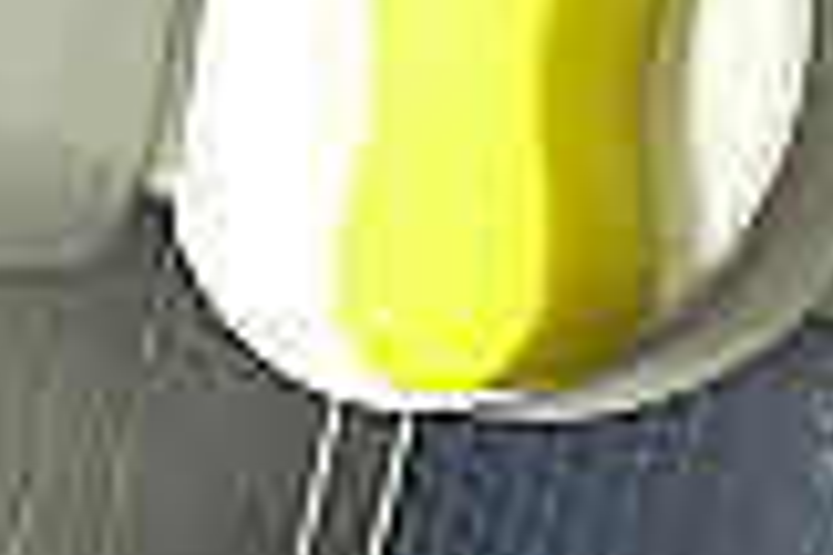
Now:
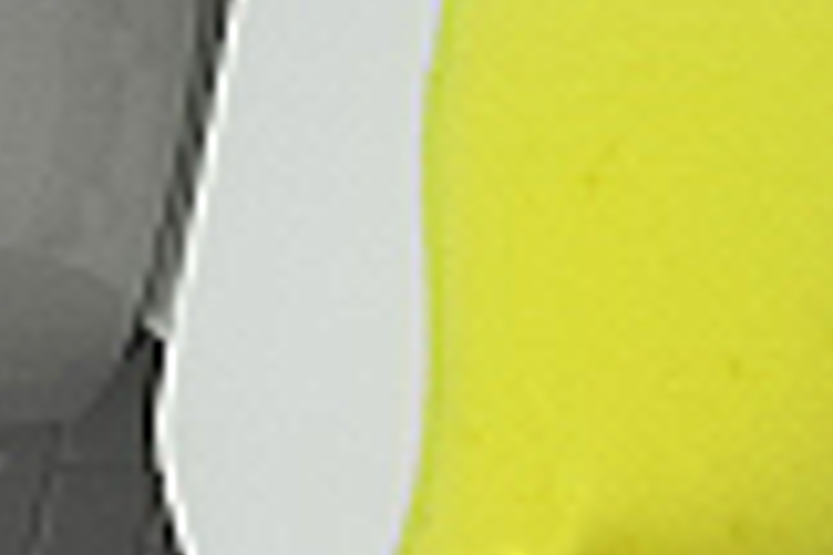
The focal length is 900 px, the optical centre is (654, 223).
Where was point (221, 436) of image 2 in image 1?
[225, 229]
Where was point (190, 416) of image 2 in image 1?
[200, 222]
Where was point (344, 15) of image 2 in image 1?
out of view
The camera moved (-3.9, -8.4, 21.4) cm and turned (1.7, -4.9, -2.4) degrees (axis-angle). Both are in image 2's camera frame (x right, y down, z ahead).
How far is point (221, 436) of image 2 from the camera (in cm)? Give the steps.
In image 1: (225, 229)
Lens distortion: small
Without the rotation = (225, 229) rotated by (-1.7, 4.9, 2.4) degrees = (315, 239)
Parallax in y = 239 - 436 = -197 px
Pixels from centre = 239 - 223 = 16 px
Depth = (focal length * move down - pixels from centre * move ahead) / parallax = (900 * (-8.4) - 16 * 21.4) / (-197) = (-7560 - 342.4) / (-197) = -7902.4 / (-197) = 40.1 cm
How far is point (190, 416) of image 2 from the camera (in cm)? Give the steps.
In image 1: (200, 222)
Lens distortion: small
Without the rotation = (200, 222) rotated by (-1.7, 4.9, 2.4) degrees = (293, 232)
Parallax in y = 232 - 416 = -184 px
Pixels from centre = 232 - 223 = 9 px
Depth = (focal length * move down - pixels from centre * move ahead) / parallax = (900 * (-8.4) - 9 * 21.4) / (-184) = (-7560 - 192.6) / (-184) = -7752.6 / (-184) = 42.1 cm
